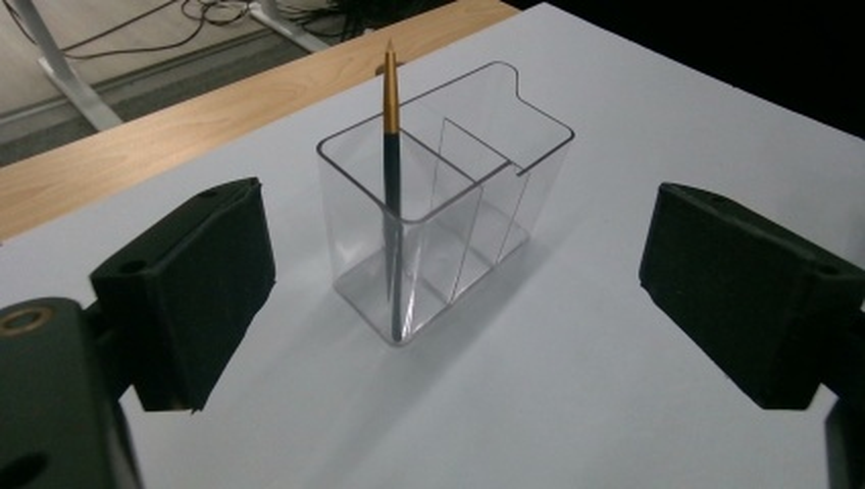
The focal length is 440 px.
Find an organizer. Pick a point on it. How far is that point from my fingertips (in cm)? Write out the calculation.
Where the fingertips would meet: pixel (452, 225), depth ≈ 10.8 cm
Organizer: pixel (484, 145), depth ≈ 23.3 cm
Ahead = object depth - fingertip depth = 23.3 - 10.8 = 12.5 cm
Right of the fingertips ≈ 2.2 cm
Down from the fingertips ≈ -4.7 cm
Distance = sqrt(ahead^2 + right^2 + down^2) = sqrt(12.5^2 + 2.2^2 + (-4.7)^2) = 13.5 cm
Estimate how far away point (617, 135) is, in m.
0.396
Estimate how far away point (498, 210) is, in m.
0.218
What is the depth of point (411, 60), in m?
0.479
